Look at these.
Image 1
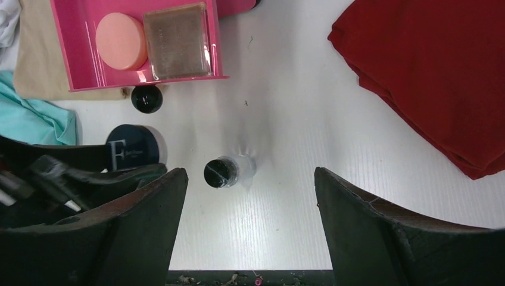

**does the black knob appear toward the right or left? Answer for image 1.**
left

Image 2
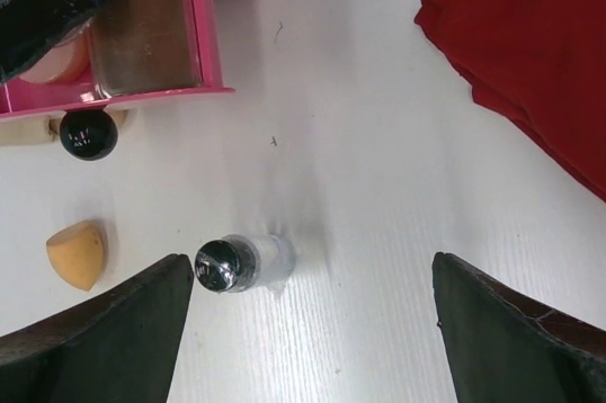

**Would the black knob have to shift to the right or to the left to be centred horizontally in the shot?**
right

